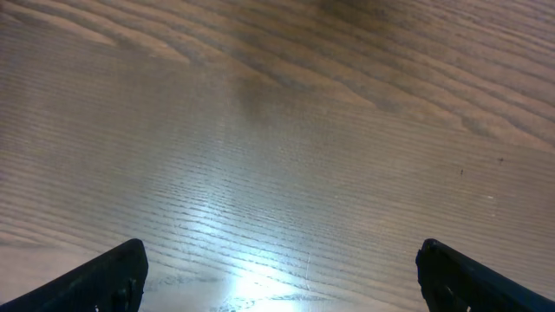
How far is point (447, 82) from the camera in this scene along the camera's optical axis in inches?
9.59

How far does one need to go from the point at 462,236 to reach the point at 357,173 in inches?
4.69

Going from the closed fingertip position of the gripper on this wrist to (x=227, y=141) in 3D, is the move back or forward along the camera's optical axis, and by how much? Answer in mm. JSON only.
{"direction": "forward", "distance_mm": 149}

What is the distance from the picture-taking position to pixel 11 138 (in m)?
0.24

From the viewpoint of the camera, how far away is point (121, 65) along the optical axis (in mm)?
233

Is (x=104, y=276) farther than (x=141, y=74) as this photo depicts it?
No

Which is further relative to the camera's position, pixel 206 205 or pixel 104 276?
pixel 206 205

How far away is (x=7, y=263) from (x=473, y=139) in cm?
43.2

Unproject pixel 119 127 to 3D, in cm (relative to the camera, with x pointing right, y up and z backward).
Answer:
(-13.7, 2.5, -23.9)

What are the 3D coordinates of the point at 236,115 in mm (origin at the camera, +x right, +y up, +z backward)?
(-37, 35, -241)

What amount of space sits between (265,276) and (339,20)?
236mm

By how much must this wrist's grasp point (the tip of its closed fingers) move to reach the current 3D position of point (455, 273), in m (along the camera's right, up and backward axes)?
(0.048, 0.002, 0.021)

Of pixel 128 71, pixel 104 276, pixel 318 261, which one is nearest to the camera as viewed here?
pixel 104 276

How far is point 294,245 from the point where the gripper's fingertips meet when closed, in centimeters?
17.0

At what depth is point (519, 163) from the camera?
0.26m

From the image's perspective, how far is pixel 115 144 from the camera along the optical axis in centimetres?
24.1

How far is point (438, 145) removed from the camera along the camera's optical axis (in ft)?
0.82

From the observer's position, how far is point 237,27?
0.23 meters

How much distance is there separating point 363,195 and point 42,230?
28.9 centimetres

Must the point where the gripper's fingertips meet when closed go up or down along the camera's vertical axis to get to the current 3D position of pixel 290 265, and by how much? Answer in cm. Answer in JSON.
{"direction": "down", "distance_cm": 6.7}

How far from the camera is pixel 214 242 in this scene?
255mm

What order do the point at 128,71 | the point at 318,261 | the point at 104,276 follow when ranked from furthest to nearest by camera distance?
the point at 318,261 > the point at 128,71 > the point at 104,276

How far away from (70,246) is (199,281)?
11.9cm

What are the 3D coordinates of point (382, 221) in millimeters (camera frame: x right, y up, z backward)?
(94, -60, -258)

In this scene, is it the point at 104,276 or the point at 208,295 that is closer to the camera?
the point at 104,276

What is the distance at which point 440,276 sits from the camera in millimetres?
82

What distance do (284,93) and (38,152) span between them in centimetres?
21.7
